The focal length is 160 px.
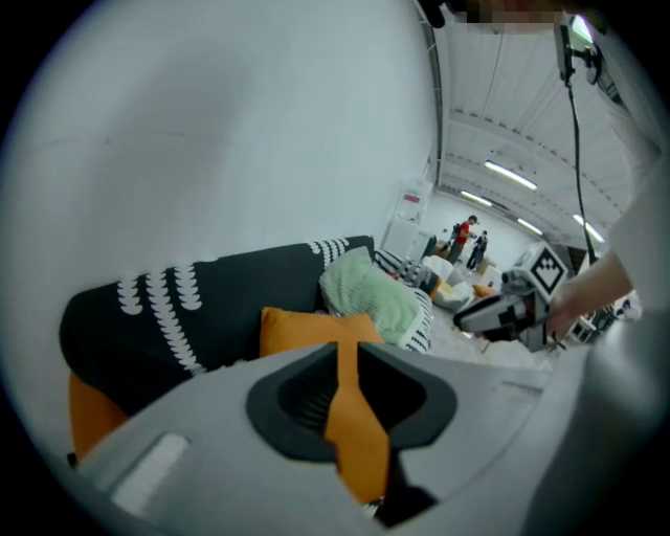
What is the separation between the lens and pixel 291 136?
1.245 ft

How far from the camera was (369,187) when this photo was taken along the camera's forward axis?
3.058 feet

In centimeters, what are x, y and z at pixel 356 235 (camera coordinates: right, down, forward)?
(10.8, -22.0, 107.8)

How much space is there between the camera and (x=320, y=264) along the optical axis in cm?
68.8

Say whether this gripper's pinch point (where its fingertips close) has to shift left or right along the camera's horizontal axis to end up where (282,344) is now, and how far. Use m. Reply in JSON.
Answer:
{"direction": "left", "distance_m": 0.151}

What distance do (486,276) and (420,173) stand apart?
448.2cm

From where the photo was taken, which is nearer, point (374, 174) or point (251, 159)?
point (251, 159)

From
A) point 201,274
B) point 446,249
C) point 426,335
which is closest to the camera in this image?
point 201,274

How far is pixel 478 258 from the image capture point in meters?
4.79

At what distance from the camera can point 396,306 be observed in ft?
2.08

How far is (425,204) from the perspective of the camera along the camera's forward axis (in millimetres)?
1485

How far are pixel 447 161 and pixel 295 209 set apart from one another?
4729mm

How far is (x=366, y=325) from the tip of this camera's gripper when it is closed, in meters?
0.41

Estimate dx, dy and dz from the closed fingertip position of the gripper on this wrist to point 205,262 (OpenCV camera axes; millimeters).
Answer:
(-350, -65, 219)

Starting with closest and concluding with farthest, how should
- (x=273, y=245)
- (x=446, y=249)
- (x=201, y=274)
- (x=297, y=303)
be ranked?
(x=201, y=274), (x=273, y=245), (x=297, y=303), (x=446, y=249)

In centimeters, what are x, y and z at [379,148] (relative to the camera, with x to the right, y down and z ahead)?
(23.4, -72.2, 81.5)

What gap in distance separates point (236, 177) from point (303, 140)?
0.25 m

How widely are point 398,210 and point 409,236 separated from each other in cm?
31.3

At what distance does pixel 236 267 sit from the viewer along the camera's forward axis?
0.39m

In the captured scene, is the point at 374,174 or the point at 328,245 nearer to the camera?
the point at 328,245

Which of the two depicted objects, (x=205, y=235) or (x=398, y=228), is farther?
(x=398, y=228)

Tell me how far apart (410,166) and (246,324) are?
2.05 metres

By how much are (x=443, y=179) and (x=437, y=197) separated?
44.32 inches

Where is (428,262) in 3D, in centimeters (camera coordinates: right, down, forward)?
(131.2, -6.8, 218.9)

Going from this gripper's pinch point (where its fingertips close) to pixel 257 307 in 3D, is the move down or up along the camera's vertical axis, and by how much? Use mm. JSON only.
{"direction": "down", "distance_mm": 70}

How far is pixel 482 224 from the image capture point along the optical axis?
513.6 centimetres

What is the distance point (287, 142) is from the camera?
381 millimetres
